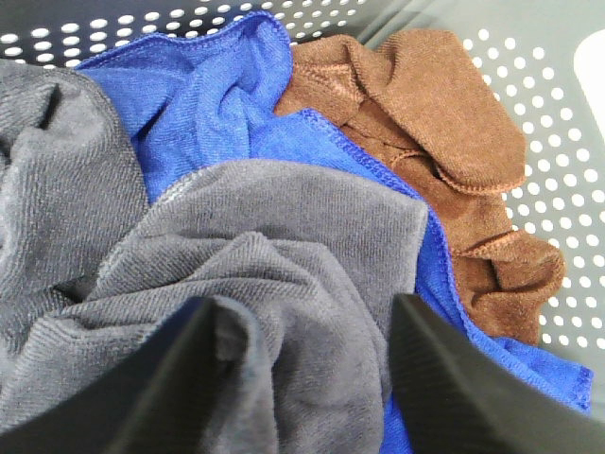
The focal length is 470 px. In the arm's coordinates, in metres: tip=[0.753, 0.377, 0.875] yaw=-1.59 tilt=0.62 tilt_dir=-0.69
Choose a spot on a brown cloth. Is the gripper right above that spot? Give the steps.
Brown cloth: pixel (425, 113)
Where the gripper would land: (250, 311)
Gap right in the picture ≈ 0.098 m
Gap up in the picture ≈ 0.090 m
Picture right, in the arm's axes = (cos(yaw), sin(yaw)) = (cos(-1.59), sin(-1.59)) = (-0.019, -1.000)
Picture up, in the arm's axes = (-sin(yaw), cos(yaw)) = (1.000, -0.019)
Move = gap right × picture right + gap up × picture up = 0.098 × (-0.019, -1.000) + 0.090 × (1.000, -0.019) = (0.088, -0.100) m
New position = tip + move = (0.753, 0.377) + (0.088, -0.100) = (0.841, 0.277) m
Length of the move = √(0.088² + (-0.100)²) = 0.133 m
Lined up (within 0.02 m)? 0.133 ≥ 0.02, so no
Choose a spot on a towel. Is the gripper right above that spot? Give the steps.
Towel: pixel (284, 218)
Where the gripper would land: (250, 311)
Gap right in the picture ≈ 0.025 m
Gap up in the picture ≈ 0.034 m
Picture right, in the arm's axes = (cos(yaw), sin(yaw)) = (cos(-1.59), sin(-1.59)) = (-0.019, -1.000)
Picture up, in the arm's axes = (-sin(yaw), cos(yaw)) = (1.000, -0.019)
Move = gap right × picture right + gap up × picture up = 0.025 × (-0.019, -1.000) + 0.034 × (1.000, -0.019) = (0.034, -0.026) m
New position = tip + move = (0.753, 0.377) + (0.034, -0.026) = (0.787, 0.351) m
Length of the move = √(0.034² + (-0.026)²) = 0.043 m
Lined up (within 0.02 m)? 0.043 ≥ 0.02, so no
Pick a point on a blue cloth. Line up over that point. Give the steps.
Blue cloth: pixel (218, 94)
Where the gripper would land: (250, 311)
Gap right in the picture ≈ -0.004 m
Gap up in the picture ≈ 0.086 m
Picture right, in the arm's axes = (cos(yaw), sin(yaw)) = (cos(-1.59), sin(-1.59)) = (-0.019, -1.000)
Picture up, in the arm's axes = (-sin(yaw), cos(yaw)) = (1.000, -0.019)
Move = gap right × picture right + gap up × picture up = -0.004 × (-0.019, -1.000) + 0.086 × (1.000, -0.019) = (0.086, 0.002) m
New position = tip + move = (0.753, 0.377) + (0.086, 0.002) = (0.839, 0.379) m
Length of the move = √(0.086² + 0.002²) = 0.086 m
Lined up before the move (within 0.02 m)? 0.086 ≥ 0.02, so no
